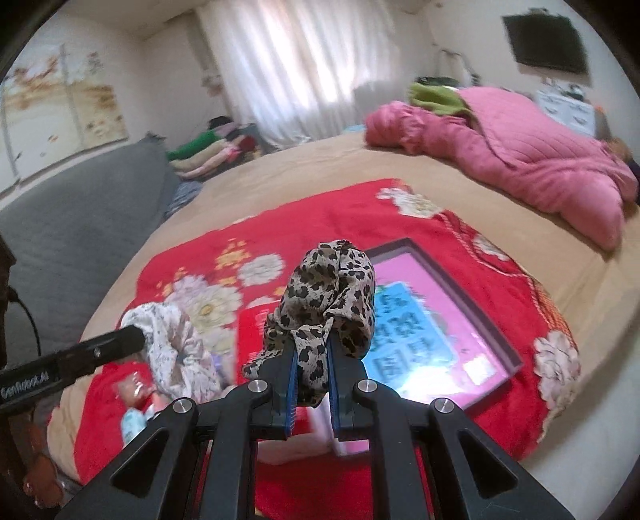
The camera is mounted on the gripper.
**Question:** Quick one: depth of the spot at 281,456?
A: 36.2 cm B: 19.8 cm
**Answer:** B

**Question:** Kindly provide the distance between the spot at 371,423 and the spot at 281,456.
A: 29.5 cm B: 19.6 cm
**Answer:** B

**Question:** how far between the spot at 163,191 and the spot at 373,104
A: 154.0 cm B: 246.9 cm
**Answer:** B

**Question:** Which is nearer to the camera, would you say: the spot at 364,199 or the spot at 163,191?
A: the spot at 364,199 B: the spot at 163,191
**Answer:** A

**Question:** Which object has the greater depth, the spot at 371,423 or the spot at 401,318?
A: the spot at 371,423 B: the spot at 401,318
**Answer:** B

